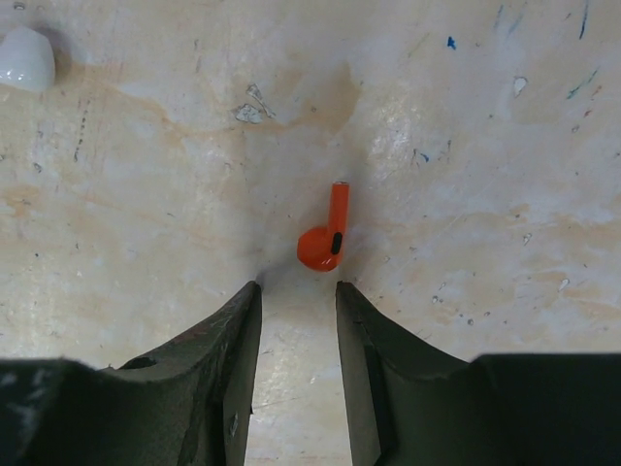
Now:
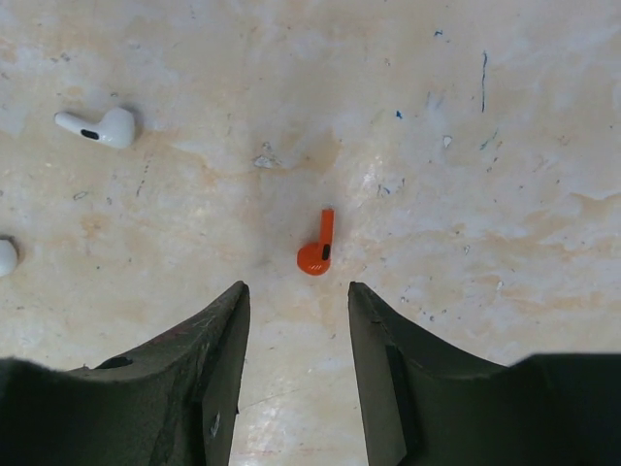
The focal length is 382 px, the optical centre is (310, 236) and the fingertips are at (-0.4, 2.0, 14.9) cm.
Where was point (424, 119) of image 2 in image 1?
[489, 51]
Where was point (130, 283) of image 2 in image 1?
[81, 275]
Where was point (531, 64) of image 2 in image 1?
out of view
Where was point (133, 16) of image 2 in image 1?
out of view
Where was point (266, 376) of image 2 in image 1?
[259, 382]
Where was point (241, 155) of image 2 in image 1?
[216, 104]
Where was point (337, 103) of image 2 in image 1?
[358, 23]
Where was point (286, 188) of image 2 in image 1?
[282, 151]
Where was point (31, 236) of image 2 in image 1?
out of view
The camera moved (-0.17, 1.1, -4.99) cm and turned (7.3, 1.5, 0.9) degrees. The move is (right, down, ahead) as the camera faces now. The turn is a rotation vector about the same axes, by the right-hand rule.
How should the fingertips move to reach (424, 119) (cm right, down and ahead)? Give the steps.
Match in image 1: (489, 51)
Lens distortion: small
Corrected for the turn = (489, 51) rotated by (-7.3, -1.5, -0.9) degrees = (466, 107)
Parallax in x = 466 - 424 = 42 px
Pixels from centre = 466 - 310 = 156 px
Depth = (focal length · move right - pixels from centre · move ahead) / parallax = (382 · (-0.17) - 156 · (-4.99)) / 42 = (-64.94 - (-778.44)) / 42 = 713.5 / 42 = 17.0 cm
Right of the camera = (x - centre x) · depth / focal length = (424 - 310) · 17.0 / 382 = 5.1 cm
Down from the camera = (y - centre y) · depth / focal length = (119 - 236) · 17.0 / 382 = -5.2 cm
Offset = (right, down, depth) - fingertips = (5.1, -5.2, 17.0) - (-0.4, 2.0, 14.9) = (5.5, -7.2, 2.1) cm
Between the fingers? no
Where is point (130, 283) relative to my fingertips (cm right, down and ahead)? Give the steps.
Match in image 1: (81, 275)
Lens distortion: small
Corrected for the turn = (81, 275) rotated by (-7.3, -1.5, -0.9) degrees = (63, 330)
Parallax in x = 63 - 130 = -67 px
Pixels from centre = 63 - 310 = -247 px
Depth = (focal length · move right - pixels from centre · move ahead) / parallax = (382 · (-0.17) - (-247) · (-4.99)) / (-67) = (-64.94 - 1232.53) / (-67) = -1297.47 / (-67) = 19.4 cm
Right of the camera = (x - centre x) · depth / focal length = (130 - 310) · 19.4 / 382 = -9.1 cm
Down from the camera = (y - centre y) · depth / focal length = (283 - 236) · 19.4 / 382 = 2.4 cm
Offset = (right, down, depth) - fingertips = (-9.1, 2.4, 19.4) - (-0.4, 2.0, 14.9) = (-8.7, 0.4, 4.5) cm
Between the fingers? no
